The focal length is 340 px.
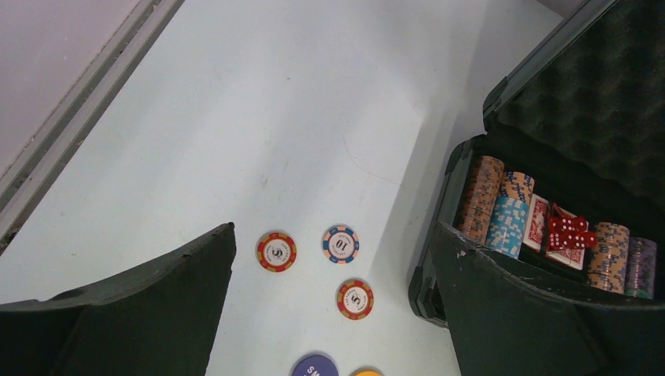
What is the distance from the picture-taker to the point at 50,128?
0.320m

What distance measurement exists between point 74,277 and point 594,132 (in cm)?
53.7

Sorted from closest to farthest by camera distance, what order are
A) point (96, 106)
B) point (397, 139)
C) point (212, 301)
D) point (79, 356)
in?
point (79, 356)
point (212, 301)
point (96, 106)
point (397, 139)

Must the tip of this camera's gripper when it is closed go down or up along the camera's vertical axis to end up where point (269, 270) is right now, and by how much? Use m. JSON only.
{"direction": "down", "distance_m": 0.064}

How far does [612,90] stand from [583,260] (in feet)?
0.684

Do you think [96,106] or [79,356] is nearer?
[79,356]

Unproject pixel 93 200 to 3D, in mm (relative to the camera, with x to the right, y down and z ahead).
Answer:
(-227, 11, 315)

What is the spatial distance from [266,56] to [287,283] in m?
0.256

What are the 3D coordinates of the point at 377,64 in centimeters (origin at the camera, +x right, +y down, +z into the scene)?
(5.4, -15.8, 42.8)

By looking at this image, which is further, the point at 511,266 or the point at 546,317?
the point at 511,266

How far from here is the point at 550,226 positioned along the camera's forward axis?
15.97 inches

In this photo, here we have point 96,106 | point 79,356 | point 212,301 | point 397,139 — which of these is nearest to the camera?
point 79,356

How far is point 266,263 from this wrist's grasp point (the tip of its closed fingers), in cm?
21.1

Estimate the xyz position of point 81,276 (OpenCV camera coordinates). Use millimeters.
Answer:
(-227, 79, 298)

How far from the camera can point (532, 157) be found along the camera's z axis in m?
0.388

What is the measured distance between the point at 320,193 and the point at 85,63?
0.275 meters

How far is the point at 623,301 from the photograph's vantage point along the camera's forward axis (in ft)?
0.203

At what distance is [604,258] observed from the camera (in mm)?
407

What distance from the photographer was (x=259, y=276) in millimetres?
337

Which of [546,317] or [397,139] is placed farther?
[397,139]

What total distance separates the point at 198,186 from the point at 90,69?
0.536 ft

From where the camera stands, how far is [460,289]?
0.113 m

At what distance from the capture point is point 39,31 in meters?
0.329

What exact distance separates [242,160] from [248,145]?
1.9 cm

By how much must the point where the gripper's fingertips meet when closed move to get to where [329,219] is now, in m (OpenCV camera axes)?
(-0.004, 0.015, 0.219)

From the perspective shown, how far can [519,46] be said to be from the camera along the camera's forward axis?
500 mm

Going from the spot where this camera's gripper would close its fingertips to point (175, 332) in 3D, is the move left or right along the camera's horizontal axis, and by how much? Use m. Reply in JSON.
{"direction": "left", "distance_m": 0.043}
